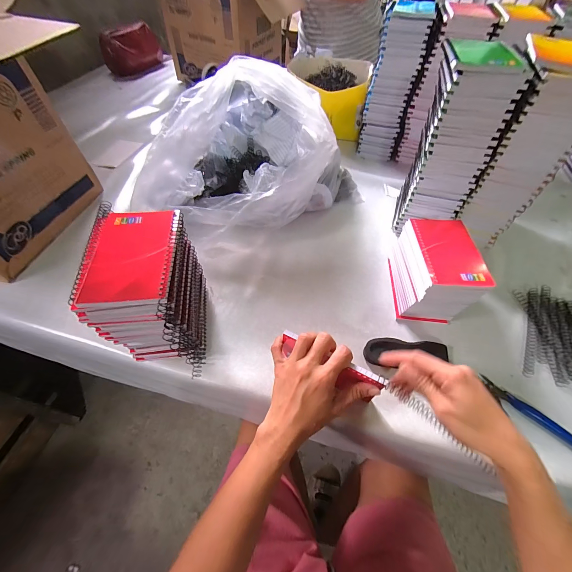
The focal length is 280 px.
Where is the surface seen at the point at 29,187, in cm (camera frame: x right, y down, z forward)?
(-44.3, -17.0, 47.7)

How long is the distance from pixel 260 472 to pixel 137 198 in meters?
0.456

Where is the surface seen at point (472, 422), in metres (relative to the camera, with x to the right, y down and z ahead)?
(0.172, 0.125, 0.254)

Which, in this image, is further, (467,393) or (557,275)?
(557,275)

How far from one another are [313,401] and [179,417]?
0.980 metres

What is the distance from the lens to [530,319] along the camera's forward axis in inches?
17.32

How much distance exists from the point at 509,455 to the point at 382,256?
351 mm

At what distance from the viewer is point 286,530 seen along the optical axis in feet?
1.348

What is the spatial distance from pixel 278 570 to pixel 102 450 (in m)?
0.955

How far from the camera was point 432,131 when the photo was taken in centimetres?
42.2

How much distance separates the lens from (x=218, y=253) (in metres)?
0.518

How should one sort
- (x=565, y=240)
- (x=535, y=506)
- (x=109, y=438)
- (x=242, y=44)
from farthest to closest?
(x=109, y=438), (x=242, y=44), (x=565, y=240), (x=535, y=506)

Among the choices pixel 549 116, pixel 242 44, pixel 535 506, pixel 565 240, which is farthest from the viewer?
pixel 242 44

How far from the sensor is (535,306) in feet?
1.479

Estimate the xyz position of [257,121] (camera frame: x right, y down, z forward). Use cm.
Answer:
(-5.5, -31.9, 53.5)

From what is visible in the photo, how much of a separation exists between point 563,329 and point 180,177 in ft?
2.250

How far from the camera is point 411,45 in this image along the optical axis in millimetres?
558

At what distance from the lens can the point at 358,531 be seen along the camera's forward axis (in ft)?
1.417

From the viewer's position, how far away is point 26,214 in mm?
484

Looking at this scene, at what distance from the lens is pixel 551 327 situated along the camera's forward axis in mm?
428

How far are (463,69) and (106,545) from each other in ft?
4.780

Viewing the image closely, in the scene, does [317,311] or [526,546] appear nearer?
[526,546]

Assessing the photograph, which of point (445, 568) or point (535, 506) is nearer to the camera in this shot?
point (535, 506)
